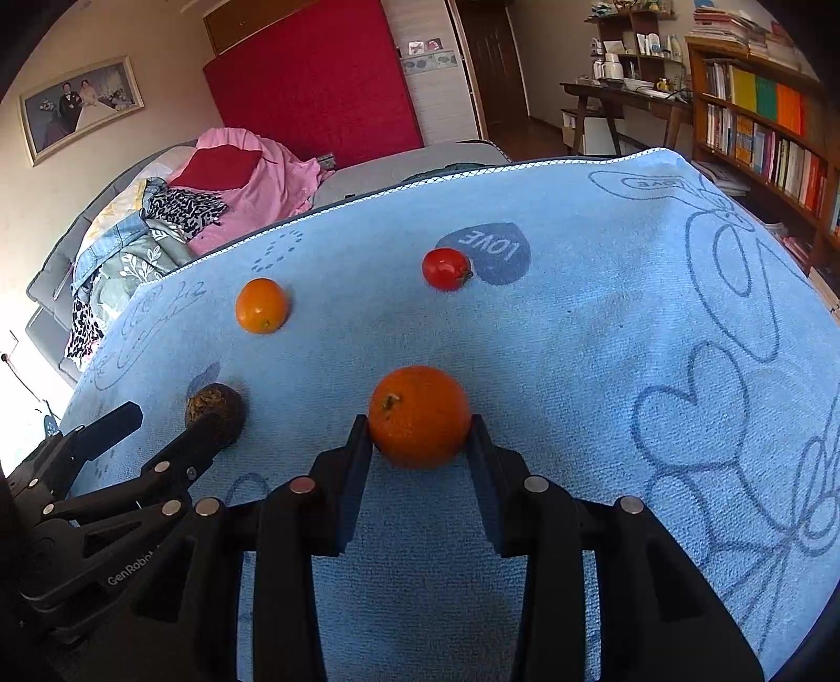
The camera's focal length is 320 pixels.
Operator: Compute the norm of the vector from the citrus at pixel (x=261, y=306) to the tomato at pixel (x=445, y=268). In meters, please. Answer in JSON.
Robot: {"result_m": 0.115}
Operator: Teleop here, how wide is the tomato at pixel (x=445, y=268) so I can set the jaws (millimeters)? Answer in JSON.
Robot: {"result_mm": 28}
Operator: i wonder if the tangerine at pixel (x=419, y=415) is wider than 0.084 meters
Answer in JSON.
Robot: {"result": false}
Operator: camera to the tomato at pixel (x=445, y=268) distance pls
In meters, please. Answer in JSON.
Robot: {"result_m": 0.173}
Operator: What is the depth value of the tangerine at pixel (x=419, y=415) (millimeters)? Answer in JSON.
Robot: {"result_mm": 102}
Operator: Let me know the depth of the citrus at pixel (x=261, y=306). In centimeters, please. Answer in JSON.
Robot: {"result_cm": 18.6}
